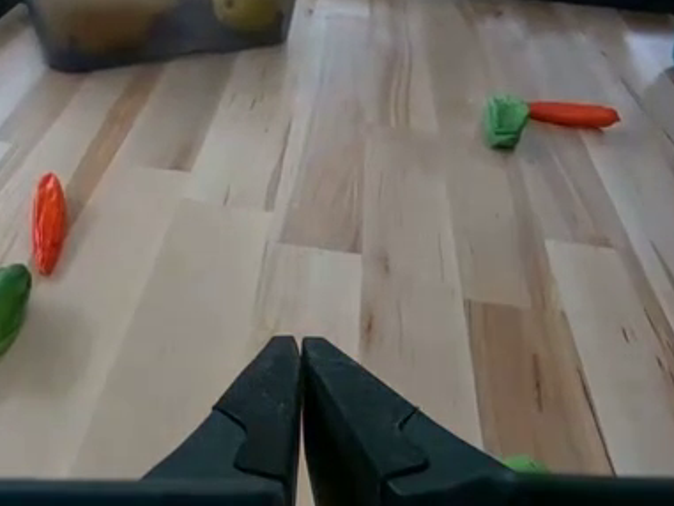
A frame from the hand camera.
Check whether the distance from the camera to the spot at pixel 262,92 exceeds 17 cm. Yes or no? Yes
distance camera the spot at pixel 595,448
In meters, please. About 0.213 m.
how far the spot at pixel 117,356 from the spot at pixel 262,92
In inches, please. Around 8.6 in, point to point.
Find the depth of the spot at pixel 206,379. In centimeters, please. The camera is 20.6 cm from the spot at pixel 206,379.
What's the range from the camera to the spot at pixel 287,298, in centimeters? The spot at pixel 287,298 sits about 24.1 cm away.
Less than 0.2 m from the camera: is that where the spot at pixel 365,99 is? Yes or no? No
